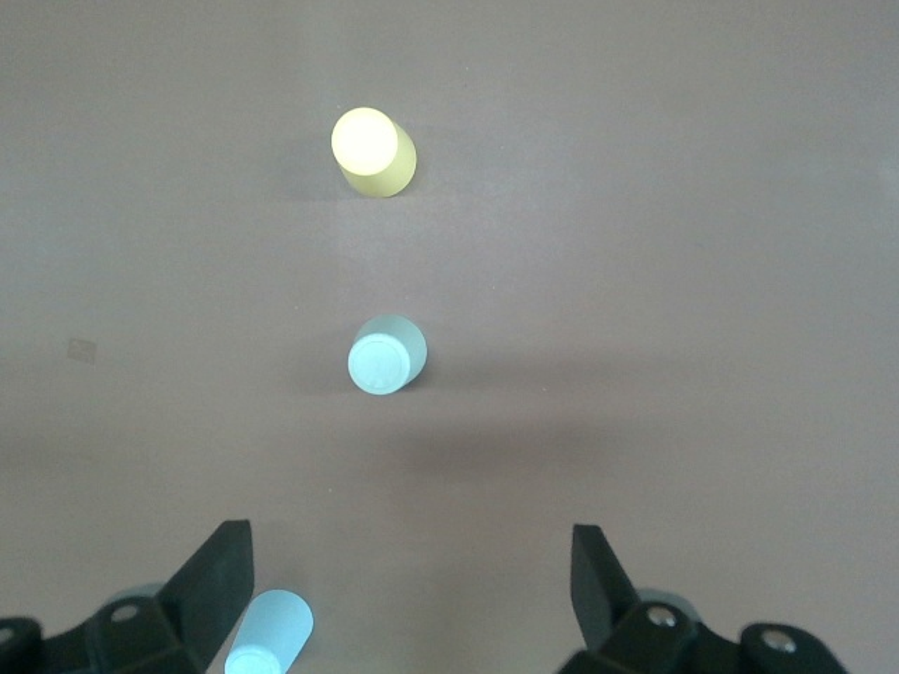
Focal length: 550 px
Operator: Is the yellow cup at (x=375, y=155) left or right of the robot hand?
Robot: left
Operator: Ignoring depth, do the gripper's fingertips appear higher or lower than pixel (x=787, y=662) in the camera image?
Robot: higher
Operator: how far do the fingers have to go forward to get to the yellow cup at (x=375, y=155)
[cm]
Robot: 32.4
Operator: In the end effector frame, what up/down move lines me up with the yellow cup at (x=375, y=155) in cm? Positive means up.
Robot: +18.1
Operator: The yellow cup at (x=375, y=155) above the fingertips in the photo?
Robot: yes
